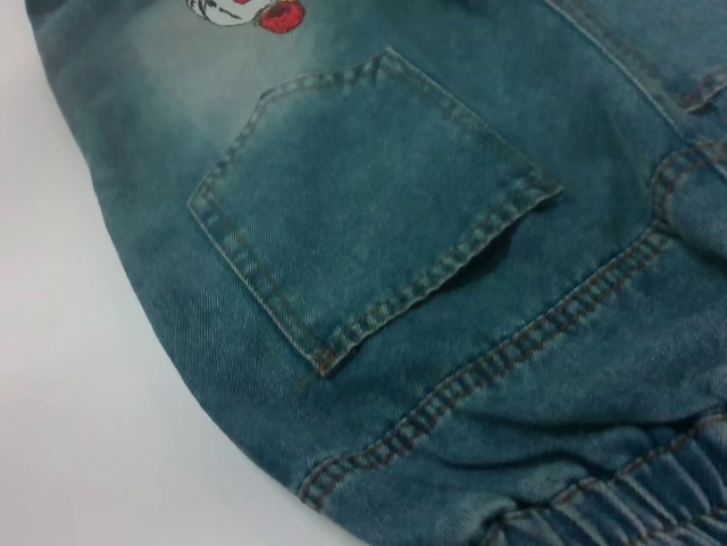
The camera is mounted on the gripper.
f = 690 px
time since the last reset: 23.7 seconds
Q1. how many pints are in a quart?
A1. two pints

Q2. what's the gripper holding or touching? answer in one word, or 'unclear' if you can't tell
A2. unclear

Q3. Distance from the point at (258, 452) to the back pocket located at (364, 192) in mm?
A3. About 116mm

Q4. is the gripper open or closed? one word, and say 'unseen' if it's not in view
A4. unseen

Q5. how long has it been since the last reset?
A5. it's been 23.7 seconds since the last reset.

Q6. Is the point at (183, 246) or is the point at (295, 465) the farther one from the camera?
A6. The point at (183, 246)

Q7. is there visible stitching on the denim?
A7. yes, there's stitching along the seams and pocket edges.

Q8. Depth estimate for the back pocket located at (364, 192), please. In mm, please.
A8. About 294mm

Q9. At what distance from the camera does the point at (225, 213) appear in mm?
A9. About 303mm

